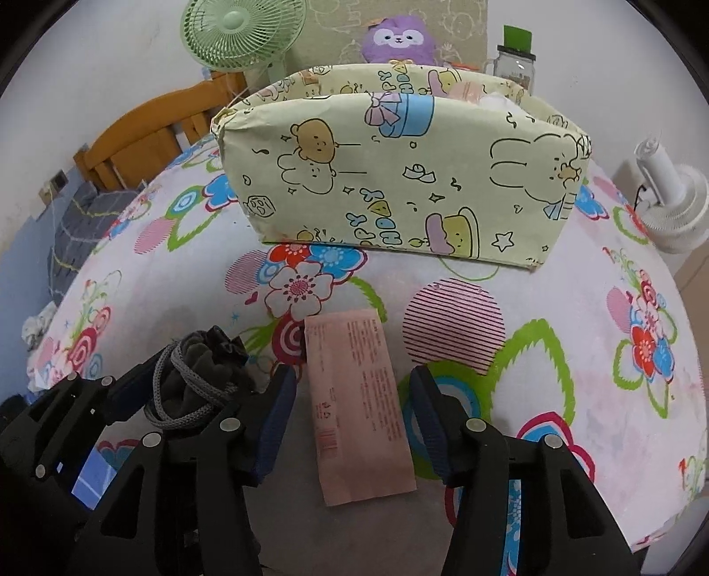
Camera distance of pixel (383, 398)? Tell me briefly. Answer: Pixel (383, 398) lies at roughly 11.4 centimetres from the camera.
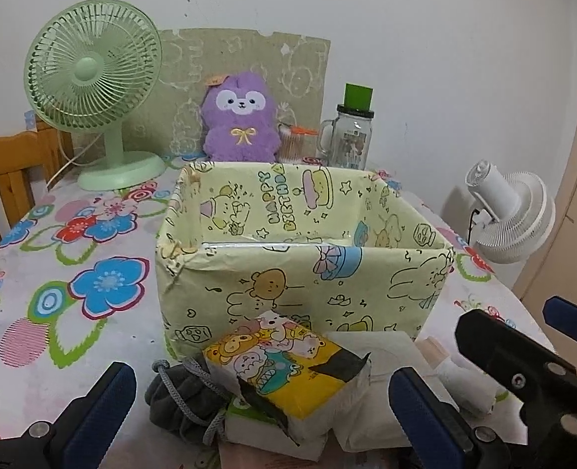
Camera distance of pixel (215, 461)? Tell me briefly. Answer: Pixel (215, 461) lies at roughly 13.9 centimetres from the camera.
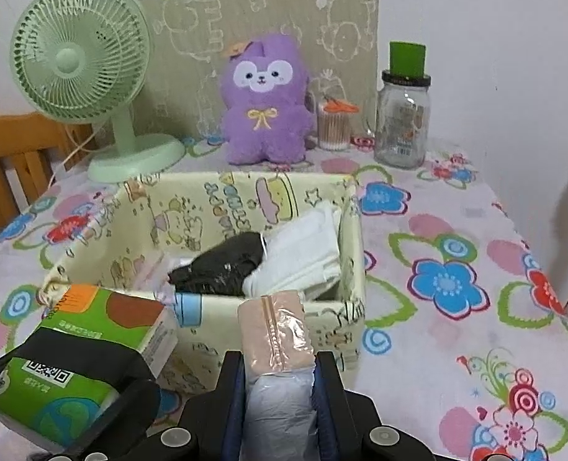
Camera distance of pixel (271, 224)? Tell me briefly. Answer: Pixel (271, 224) lies at roughly 32.5 centimetres from the camera.
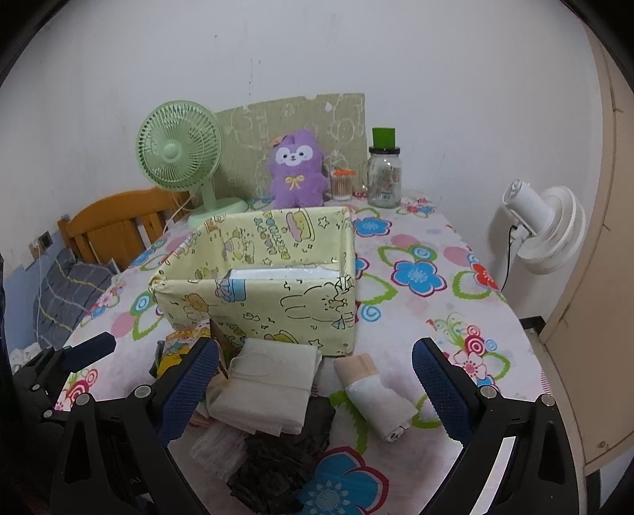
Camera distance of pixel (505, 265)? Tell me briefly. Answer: Pixel (505, 265) lies at roughly 59.5 centimetres from the camera.
